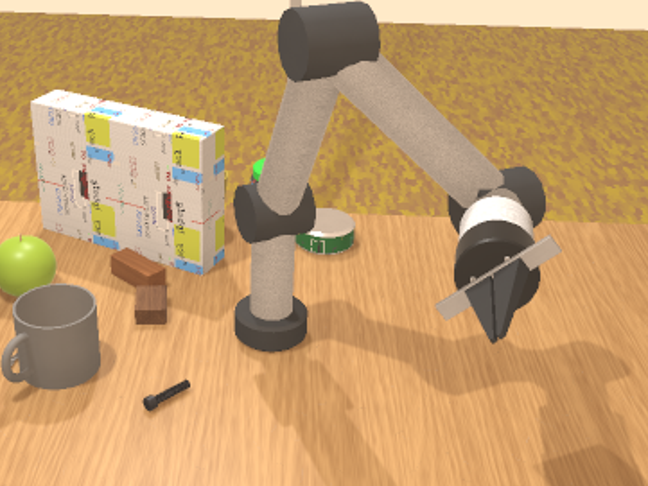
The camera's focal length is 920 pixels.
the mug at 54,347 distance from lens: 97.1 cm
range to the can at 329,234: 127.5 cm
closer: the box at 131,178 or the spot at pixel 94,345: the spot at pixel 94,345
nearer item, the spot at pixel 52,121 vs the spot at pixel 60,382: the spot at pixel 60,382
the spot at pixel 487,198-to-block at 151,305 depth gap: 23.6 cm
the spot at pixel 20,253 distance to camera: 111.4 cm
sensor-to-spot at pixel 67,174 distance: 124.8 cm
